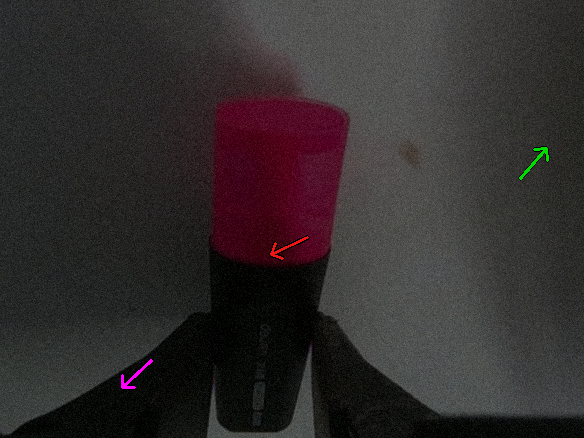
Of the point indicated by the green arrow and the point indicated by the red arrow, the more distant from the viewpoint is the point indicated by the green arrow.
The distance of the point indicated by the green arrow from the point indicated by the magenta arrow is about 123 mm.
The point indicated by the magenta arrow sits 89 mm from the camera.
